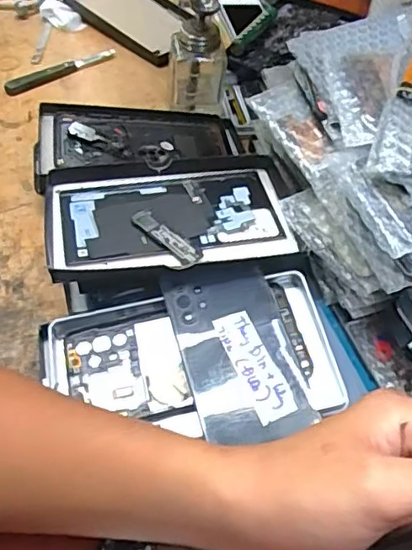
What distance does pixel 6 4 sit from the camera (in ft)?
2.216

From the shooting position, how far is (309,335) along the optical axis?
0.402 m

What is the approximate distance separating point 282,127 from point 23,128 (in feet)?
0.892

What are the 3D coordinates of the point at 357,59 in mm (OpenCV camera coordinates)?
(105, -150, 401)

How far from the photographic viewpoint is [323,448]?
26.6 cm

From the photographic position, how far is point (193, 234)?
426mm

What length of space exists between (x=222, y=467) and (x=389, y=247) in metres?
0.154

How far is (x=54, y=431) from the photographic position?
301 millimetres

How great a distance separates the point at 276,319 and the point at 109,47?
0.422m

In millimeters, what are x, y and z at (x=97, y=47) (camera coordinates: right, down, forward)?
(-126, -264, 650)

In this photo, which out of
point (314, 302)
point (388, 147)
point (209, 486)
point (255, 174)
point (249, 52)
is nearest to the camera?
point (209, 486)

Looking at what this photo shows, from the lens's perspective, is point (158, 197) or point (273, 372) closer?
point (273, 372)

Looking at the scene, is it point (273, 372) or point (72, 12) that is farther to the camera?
point (72, 12)

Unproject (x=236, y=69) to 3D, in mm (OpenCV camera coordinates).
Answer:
(33, -227, 630)

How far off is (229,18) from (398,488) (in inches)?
25.39

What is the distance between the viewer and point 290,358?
1.256 ft

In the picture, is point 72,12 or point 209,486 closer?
point 209,486

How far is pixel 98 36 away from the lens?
2.175 feet

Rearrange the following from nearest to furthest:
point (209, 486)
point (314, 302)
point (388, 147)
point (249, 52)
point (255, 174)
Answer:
point (209, 486), point (388, 147), point (314, 302), point (255, 174), point (249, 52)

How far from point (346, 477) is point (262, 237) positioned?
217 millimetres

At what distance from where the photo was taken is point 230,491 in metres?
0.271

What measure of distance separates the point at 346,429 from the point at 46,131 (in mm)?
372

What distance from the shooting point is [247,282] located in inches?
16.08
